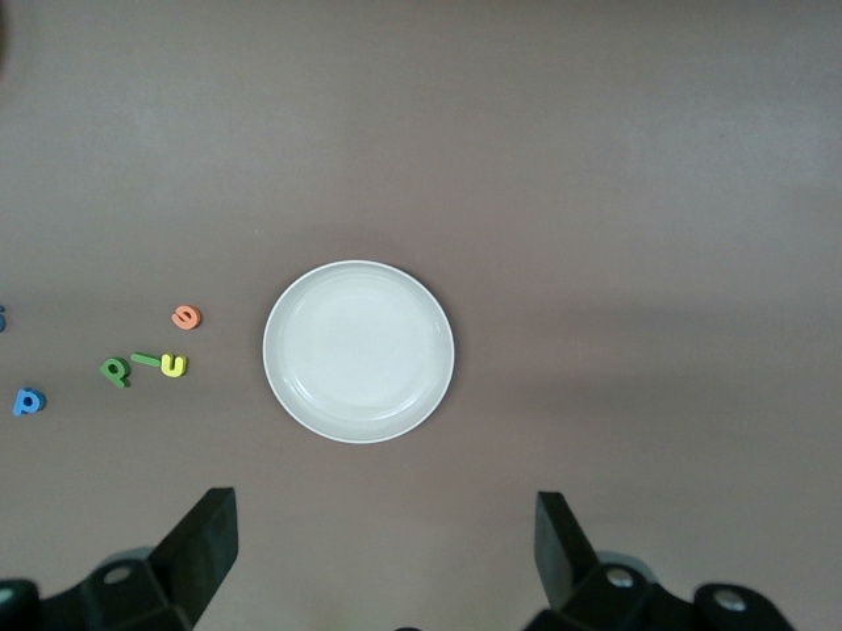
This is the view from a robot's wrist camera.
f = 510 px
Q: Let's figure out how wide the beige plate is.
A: 20.1 cm.
